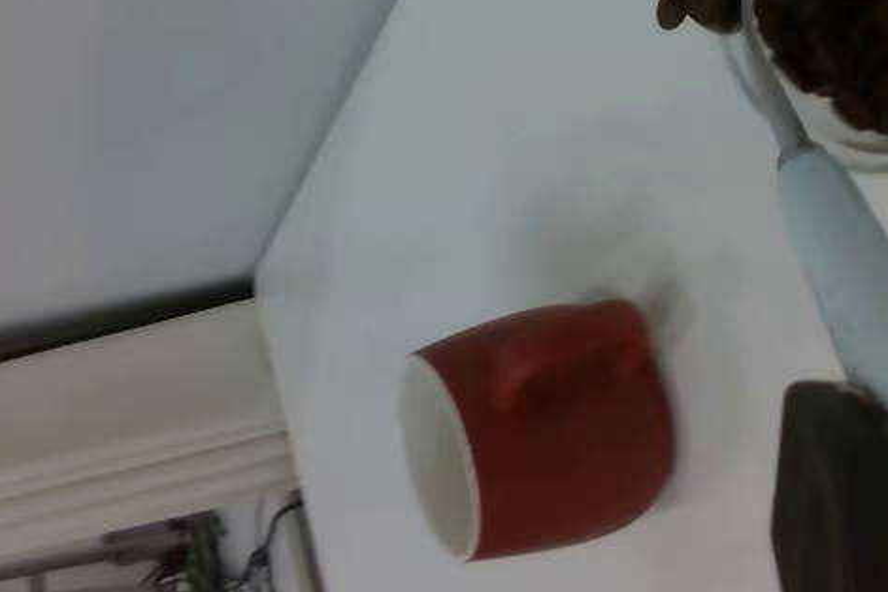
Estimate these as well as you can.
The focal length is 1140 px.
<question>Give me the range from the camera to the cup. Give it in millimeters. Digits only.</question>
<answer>410</answer>
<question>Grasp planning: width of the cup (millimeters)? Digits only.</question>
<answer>108</answer>
